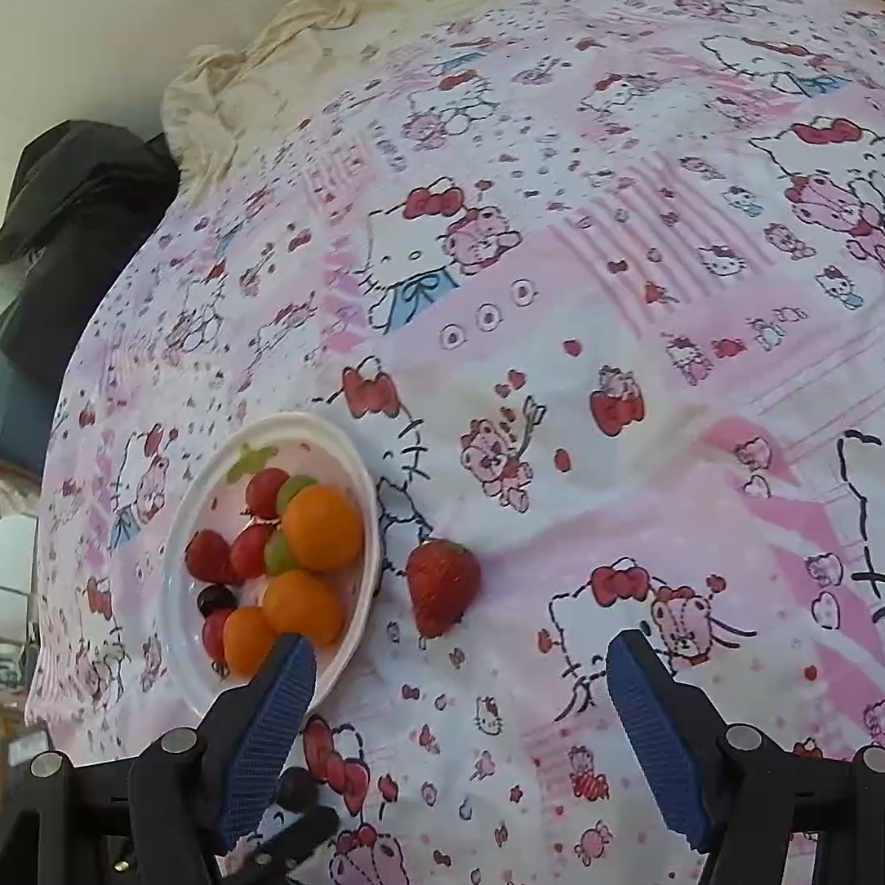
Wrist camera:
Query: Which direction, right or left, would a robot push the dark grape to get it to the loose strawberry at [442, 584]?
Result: Right
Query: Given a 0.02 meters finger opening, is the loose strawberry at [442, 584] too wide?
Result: Yes
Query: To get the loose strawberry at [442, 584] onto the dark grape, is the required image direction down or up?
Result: Down
